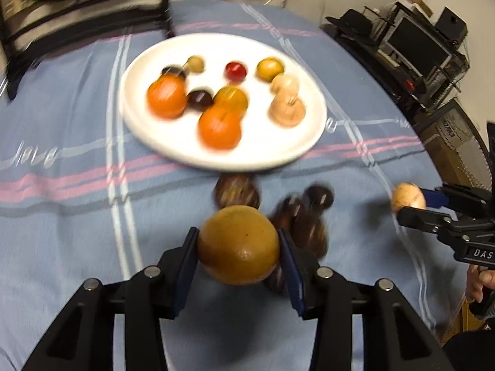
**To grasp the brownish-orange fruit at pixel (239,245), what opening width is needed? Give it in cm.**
Approximately 4 cm

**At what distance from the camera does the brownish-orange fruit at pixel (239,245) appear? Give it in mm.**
Approximately 99 mm

